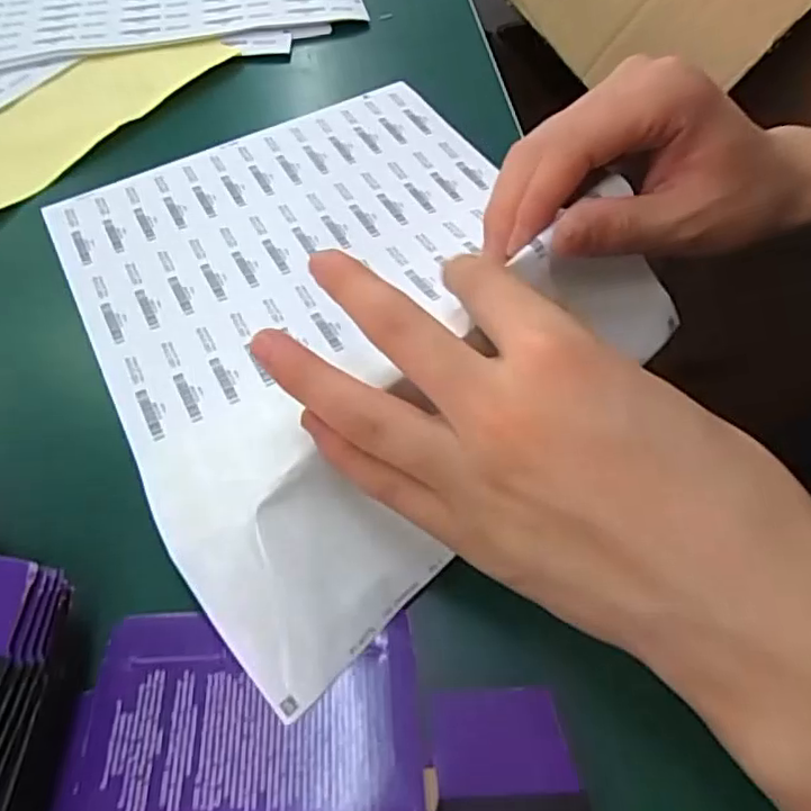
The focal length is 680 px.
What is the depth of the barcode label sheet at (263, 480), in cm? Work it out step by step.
Edge pixels: (642, 261), (241, 670)
Physical size ≈ 25.0 cm
Size in pixels = √((642 − 241)² + (670 − 261)²) = 573 px
Depth = focal length × physical size / size in pixels = 680 × 25.0 / 573 = 29.7 cm
